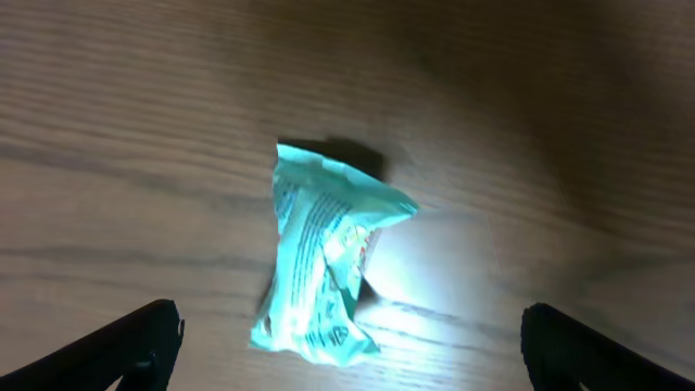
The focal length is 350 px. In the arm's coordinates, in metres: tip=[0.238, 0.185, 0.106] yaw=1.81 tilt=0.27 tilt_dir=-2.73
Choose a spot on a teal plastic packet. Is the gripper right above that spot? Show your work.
Teal plastic packet: pixel (337, 204)
Where the gripper would land: (356, 236)
Error right in the picture ≈ -0.010 m
Error up in the picture ≈ 0.015 m
Picture right, in the arm's axes = (cos(yaw), sin(yaw)) = (cos(1.81), sin(1.81)) = (-0.237, 0.972)
Picture up, in the arm's axes = (-sin(yaw), cos(yaw)) = (-0.972, -0.237)
Move = error right × picture right + error up × picture up = -0.010 × (-0.237, 0.972) + 0.015 × (-0.972, -0.237) = (-0.012, -0.013) m
New position = tip + move = (0.238, 0.185) + (-0.012, -0.013) = (0.226, 0.172) m
Distance to move = √((-0.012)² + (-0.013)²) = 0.018 m
Lined up (within 0.02 m)? 0.018 < 0.02, so yes
